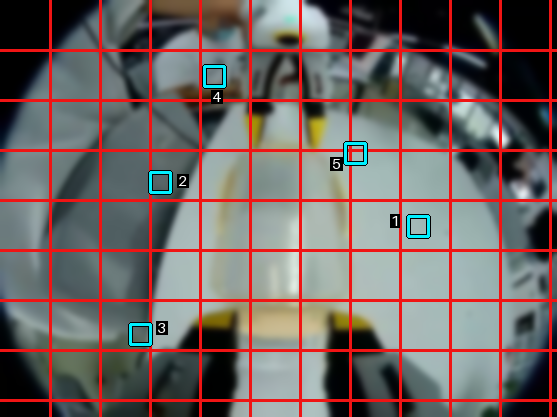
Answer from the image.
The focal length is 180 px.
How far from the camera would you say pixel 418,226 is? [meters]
0.310
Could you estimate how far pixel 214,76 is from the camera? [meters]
0.616
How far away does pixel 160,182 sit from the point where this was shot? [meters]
0.287
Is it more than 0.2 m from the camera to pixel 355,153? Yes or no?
Yes.
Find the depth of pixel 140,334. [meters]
0.165
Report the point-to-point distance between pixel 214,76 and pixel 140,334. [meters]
0.965
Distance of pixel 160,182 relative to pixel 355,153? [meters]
0.447
